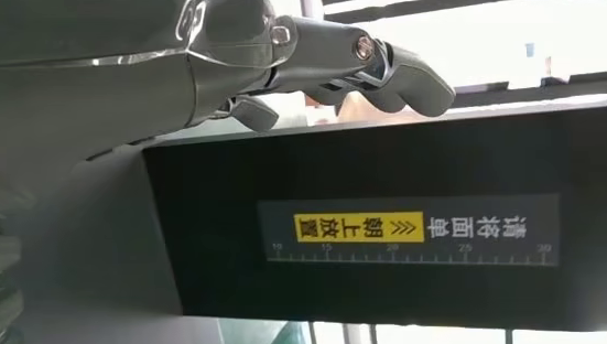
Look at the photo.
**Give an estimate of the distance between the column at (418, 234) and the point at (351, 202). I need it in inches.**
Around 1.9 inches

**Where along the depth axis is the column at (418, 234), counting from the camera, in inches?**
Around 12.0 inches

**Distance from the point at (490, 210) to the point at (464, 154), in inches?**
Around 1.5 inches

**Estimate the camera's range to the point at (464, 154). I need it in inches.**
Around 11.1 inches

**Please report the distance between the lens and the point at (422, 148). I need it in inches.**
Around 11.5 inches

